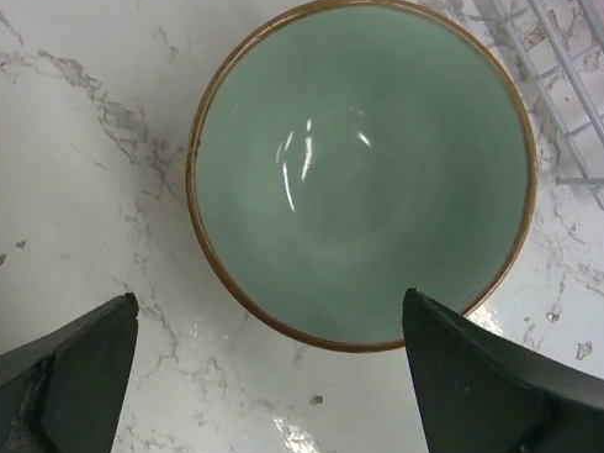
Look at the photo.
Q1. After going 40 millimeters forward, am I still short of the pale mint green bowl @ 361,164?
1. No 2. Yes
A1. 2. Yes

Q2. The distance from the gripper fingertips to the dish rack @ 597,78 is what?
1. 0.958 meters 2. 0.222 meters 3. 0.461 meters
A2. 2. 0.222 meters

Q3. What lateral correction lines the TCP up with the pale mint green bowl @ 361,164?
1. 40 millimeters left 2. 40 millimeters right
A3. 2. 40 millimeters right

